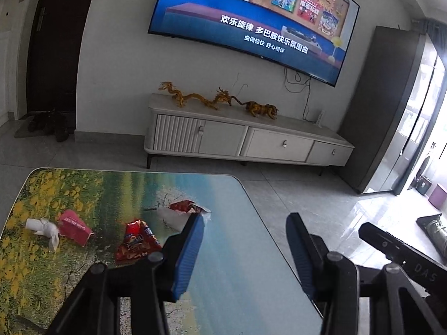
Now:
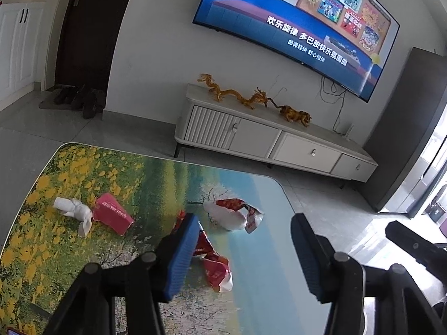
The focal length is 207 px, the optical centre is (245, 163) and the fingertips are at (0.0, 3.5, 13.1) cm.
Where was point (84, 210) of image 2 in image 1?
[51, 227]
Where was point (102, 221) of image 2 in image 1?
[68, 235]
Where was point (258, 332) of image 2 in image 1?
[217, 330]
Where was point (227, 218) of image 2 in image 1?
[178, 220]
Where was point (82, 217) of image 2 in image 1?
[50, 234]
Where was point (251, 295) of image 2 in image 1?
[207, 294]
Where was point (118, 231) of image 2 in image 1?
[80, 243]
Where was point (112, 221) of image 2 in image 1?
[75, 234]
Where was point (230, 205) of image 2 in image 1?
[181, 207]
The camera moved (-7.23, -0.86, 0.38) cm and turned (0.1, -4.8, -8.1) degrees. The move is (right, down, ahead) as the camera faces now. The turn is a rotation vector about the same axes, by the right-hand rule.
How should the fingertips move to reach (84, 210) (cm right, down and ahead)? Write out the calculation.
Same point in image 1: (51, 227)
Lens distortion: too large to triangulate
Estimated depth ≈ 23.8 cm
Right of the camera ≈ -24.4 cm
Down from the camera ≈ 7.2 cm
From the fingertips = (right, down, depth) - fingertips = (-24.4, 7.2, 23.8) - (0.0, 3.5, 13.1) = (-24.4, 3.7, 10.7) cm
Would the fingertips close on that exact spot? no
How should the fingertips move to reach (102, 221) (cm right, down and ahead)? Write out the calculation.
Same point in image 1: (68, 235)
Lens distortion: too large to triangulate
Estimated depth ≈ 25.6 cm
Right of the camera ≈ -22.2 cm
Down from the camera ≈ 9.0 cm
From the fingertips = (right, down, depth) - fingertips = (-22.2, 9.0, 25.6) - (0.0, 3.5, 13.1) = (-22.2, 5.5, 12.5) cm
Would the fingertips close on that exact spot? no
